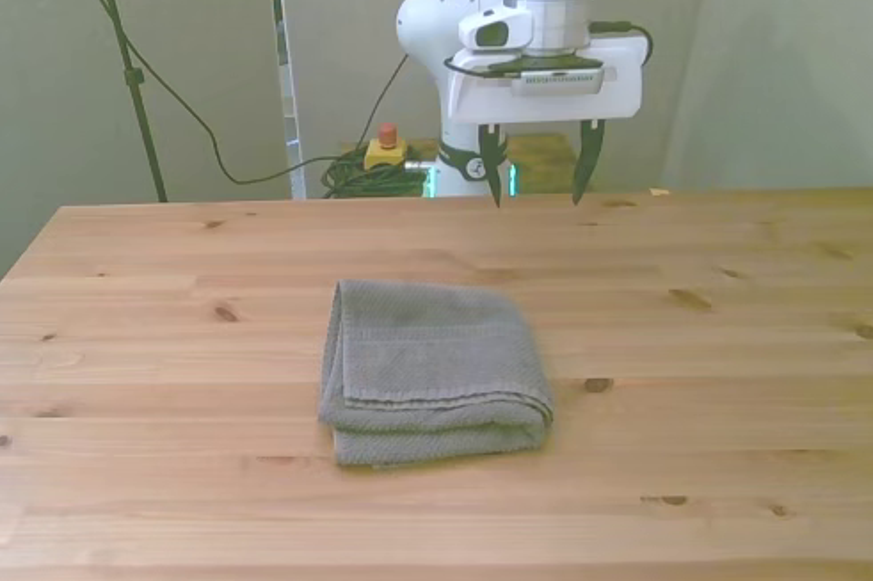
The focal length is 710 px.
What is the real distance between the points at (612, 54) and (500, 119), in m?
0.124
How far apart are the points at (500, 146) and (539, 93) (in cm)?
6.8
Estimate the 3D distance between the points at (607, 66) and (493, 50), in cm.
11.9
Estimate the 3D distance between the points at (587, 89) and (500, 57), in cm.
9.8
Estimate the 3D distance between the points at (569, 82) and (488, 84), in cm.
8.1
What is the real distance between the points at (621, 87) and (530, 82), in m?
0.091
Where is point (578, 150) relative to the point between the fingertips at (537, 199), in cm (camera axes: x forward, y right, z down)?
-3.2, 3.6, -5.1
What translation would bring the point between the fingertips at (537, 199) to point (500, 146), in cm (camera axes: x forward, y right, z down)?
-3.8, -4.9, -5.4
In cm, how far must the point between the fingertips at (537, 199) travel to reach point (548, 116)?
10.2
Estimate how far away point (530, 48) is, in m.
0.674
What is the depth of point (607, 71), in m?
0.705
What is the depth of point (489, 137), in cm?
74.4
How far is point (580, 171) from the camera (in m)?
0.759
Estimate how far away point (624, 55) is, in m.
0.695
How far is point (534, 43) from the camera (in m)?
0.670
